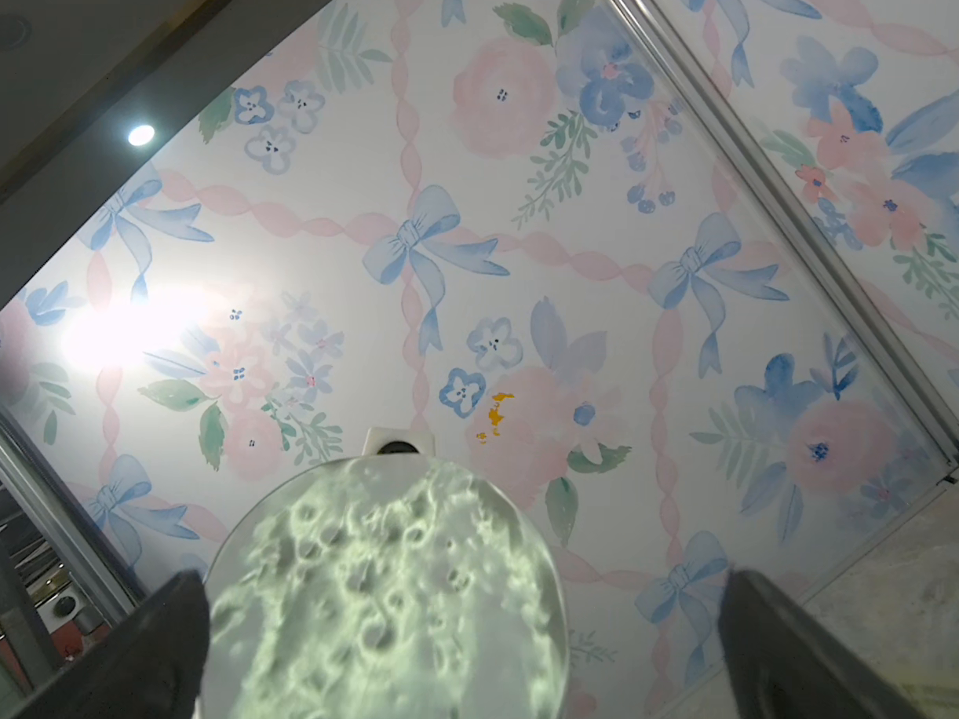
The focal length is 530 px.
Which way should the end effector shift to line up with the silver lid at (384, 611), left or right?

Easy: left.

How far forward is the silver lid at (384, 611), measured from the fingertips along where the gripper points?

0.7 centimeters or so.

